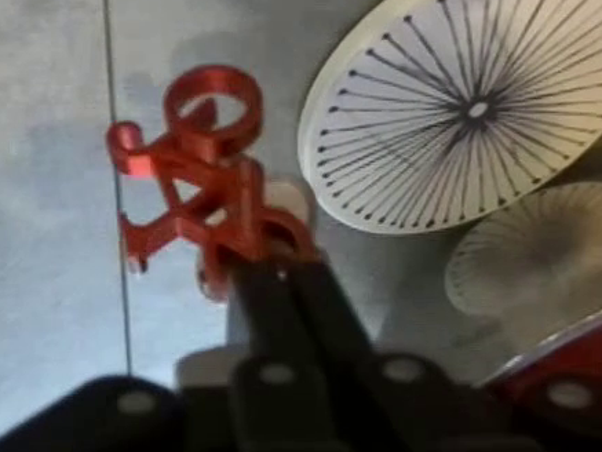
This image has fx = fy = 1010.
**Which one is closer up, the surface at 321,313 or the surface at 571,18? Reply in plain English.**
Of the surface at 321,313 and the surface at 571,18, the lower depth value goes to the surface at 321,313.

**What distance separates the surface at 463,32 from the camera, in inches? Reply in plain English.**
The range from the camera to the surface at 463,32 is 11.2 inches.

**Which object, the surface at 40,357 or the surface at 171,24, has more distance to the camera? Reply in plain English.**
Of the surface at 40,357 and the surface at 171,24, the more remote from the camera is the surface at 40,357.

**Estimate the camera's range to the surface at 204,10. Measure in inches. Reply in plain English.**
The surface at 204,10 is at a depth of 9.9 inches.

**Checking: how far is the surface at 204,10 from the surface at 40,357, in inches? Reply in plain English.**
The direct distance between the surface at 204,10 and the surface at 40,357 works out to 5.6 inches.

